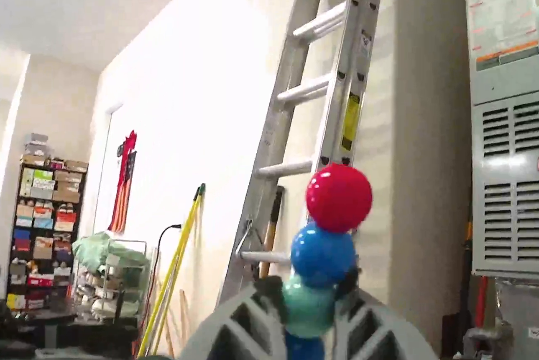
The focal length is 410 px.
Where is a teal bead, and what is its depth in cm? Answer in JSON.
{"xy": [310, 306], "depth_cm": 10.3}
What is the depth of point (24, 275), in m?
4.442
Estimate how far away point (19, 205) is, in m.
4.519
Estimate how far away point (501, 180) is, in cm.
112.7
